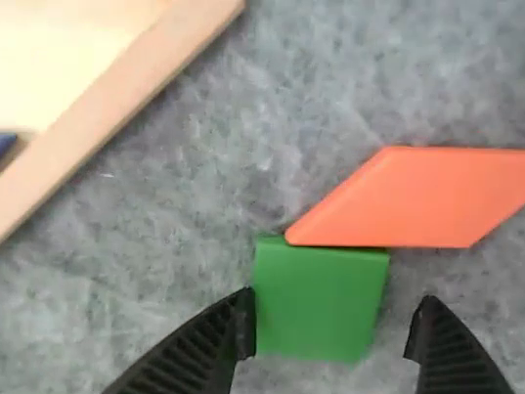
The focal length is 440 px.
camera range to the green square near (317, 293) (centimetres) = 11.7
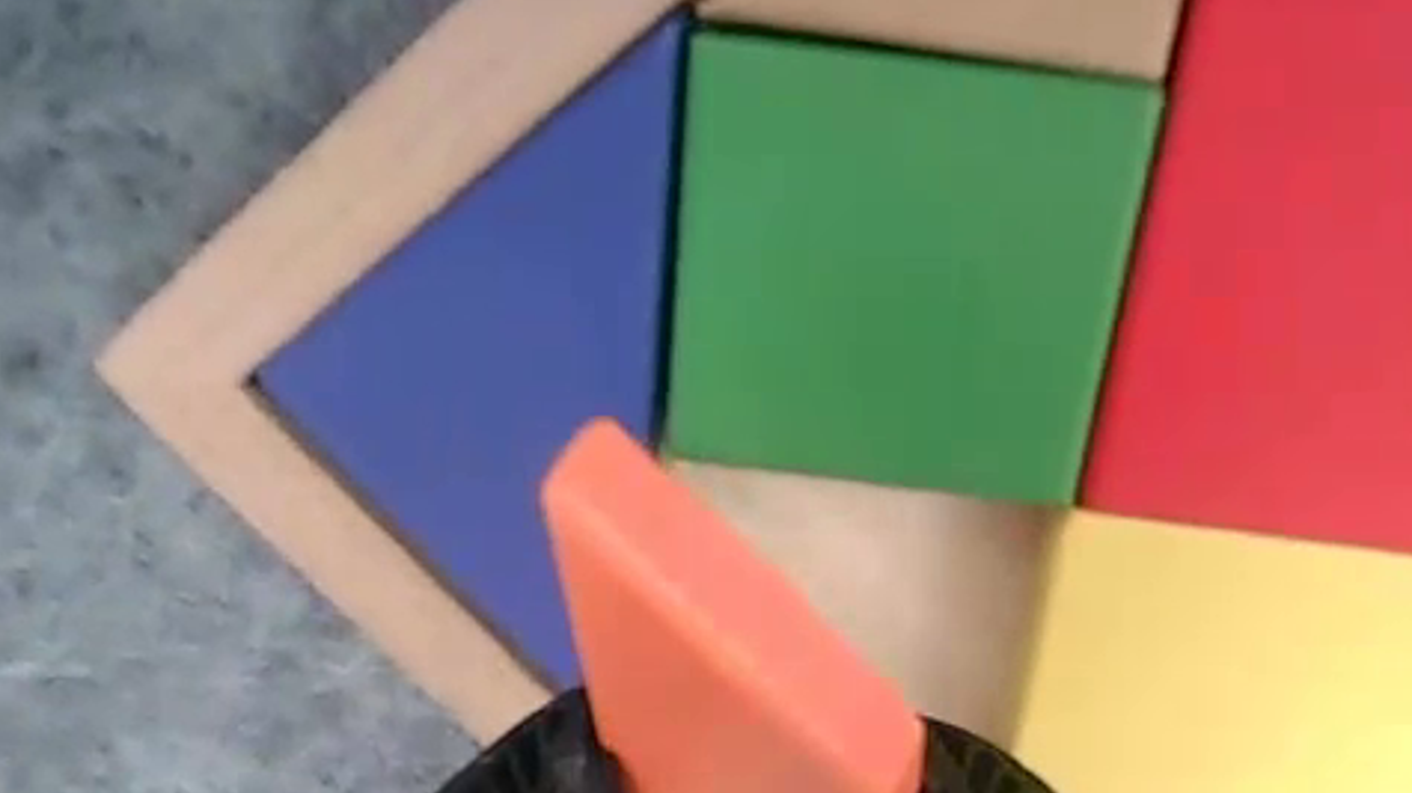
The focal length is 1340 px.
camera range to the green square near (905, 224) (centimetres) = 10.5
